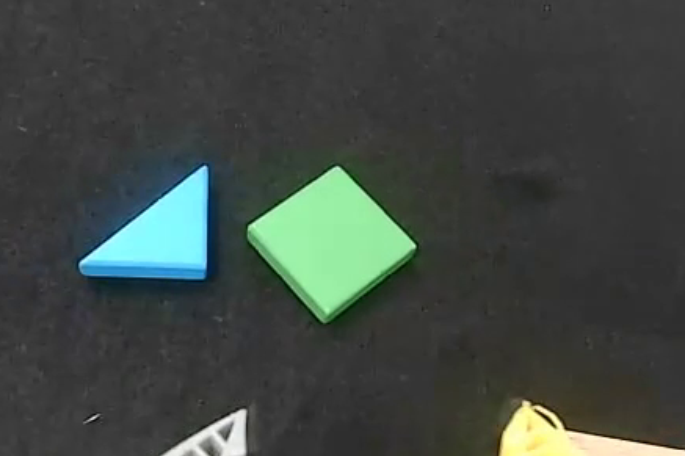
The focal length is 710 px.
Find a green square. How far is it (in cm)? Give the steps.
Pixel: (328, 238)
Endpoints: (292, 196), (371, 288)
Apparent size = √((371 - 292)² + (288 - 196)²) = 121 px
Physical size ≈ 3.5 cm
Depth = focal length · physical size / apparent size = 710 · 3.5 / 121 = 20.5 cm
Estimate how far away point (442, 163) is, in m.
0.22
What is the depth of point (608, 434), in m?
0.20
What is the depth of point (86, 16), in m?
0.23
